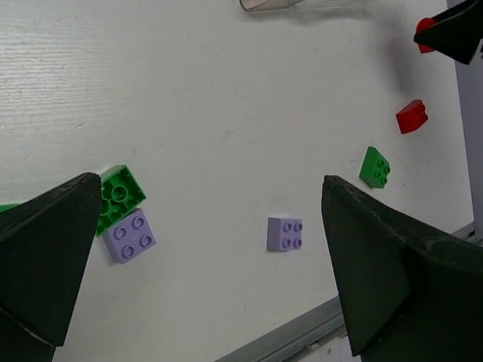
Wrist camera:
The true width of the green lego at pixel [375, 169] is 3.7 centimetres.
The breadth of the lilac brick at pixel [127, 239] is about 3.5 centimetres.
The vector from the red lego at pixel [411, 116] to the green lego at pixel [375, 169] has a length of 12.6 centimetres.
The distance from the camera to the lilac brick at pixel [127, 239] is 30.6 centimetres.
